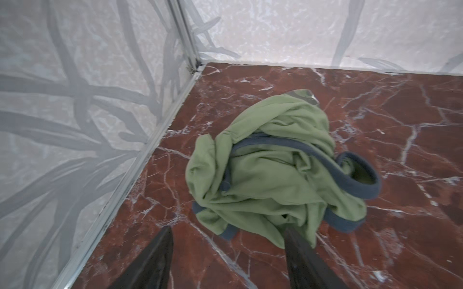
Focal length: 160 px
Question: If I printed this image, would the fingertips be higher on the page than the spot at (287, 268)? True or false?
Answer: True.

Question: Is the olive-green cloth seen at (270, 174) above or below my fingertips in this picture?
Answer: Above.

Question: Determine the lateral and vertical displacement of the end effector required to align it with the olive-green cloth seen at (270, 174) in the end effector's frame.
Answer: 5.3 cm to the right, 3.7 cm down.

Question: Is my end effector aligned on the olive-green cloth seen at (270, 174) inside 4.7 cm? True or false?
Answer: False.

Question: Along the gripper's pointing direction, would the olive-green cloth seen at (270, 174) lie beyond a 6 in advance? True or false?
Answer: False.

